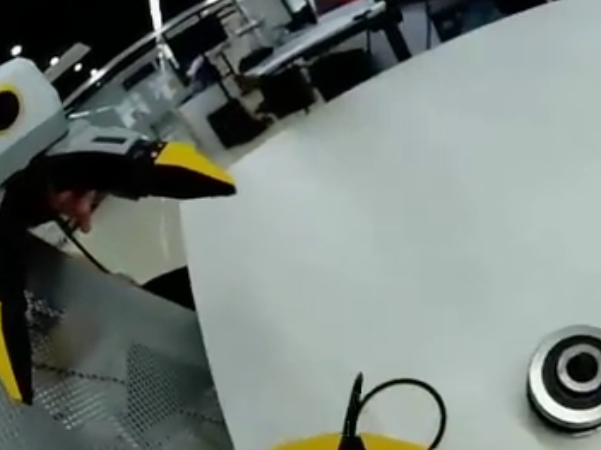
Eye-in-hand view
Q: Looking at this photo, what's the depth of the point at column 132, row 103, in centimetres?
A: 489.8 centimetres.
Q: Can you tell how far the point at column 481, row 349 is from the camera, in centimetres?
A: 14.2 centimetres.
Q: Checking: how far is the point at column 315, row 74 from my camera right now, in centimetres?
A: 286.6 centimetres.
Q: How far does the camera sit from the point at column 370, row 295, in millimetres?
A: 205 millimetres.
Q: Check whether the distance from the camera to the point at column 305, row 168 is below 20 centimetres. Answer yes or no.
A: No.
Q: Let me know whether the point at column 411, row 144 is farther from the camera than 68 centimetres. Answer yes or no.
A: No.
